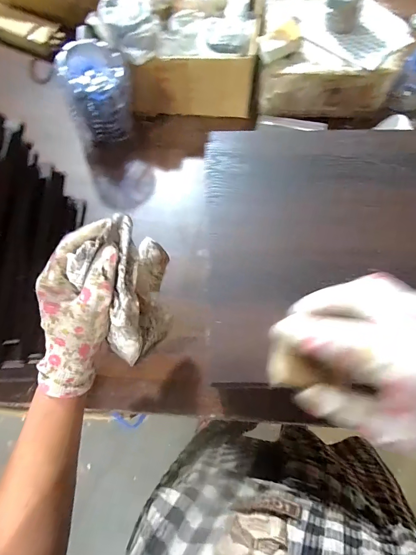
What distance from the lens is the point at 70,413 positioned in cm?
30.8

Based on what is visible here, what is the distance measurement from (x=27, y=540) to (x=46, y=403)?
113 mm

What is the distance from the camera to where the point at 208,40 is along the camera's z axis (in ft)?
1.666

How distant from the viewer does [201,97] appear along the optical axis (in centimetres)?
55.3

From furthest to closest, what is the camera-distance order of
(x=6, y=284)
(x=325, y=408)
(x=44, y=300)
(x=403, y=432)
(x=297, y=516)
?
(x=6, y=284) → (x=44, y=300) → (x=297, y=516) → (x=325, y=408) → (x=403, y=432)

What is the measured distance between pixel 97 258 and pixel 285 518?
251 mm

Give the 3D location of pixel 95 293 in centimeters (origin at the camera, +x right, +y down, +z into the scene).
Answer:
(-9.7, 1.4, 28.4)

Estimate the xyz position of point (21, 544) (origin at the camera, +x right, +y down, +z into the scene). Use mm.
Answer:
(-157, 223, 283)

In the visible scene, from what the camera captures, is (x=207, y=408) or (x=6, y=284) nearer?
(x=6, y=284)

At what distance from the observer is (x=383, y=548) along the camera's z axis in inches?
8.81

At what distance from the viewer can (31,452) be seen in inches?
11.53

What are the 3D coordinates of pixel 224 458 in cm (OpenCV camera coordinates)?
(2.2, 23.6, 43.3)

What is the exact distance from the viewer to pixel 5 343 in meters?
0.384

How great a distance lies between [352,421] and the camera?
0.654 ft

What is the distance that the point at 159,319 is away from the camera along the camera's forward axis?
384 millimetres

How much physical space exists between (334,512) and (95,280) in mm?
276

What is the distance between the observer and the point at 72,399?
30.5 cm

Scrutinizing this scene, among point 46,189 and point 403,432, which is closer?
point 403,432

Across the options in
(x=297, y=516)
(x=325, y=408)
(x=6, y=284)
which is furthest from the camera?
(x=6, y=284)

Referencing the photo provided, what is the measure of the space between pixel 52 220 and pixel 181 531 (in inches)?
16.58

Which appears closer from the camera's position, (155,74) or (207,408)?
(207,408)

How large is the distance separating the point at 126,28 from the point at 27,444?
53.7cm

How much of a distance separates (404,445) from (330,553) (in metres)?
0.093
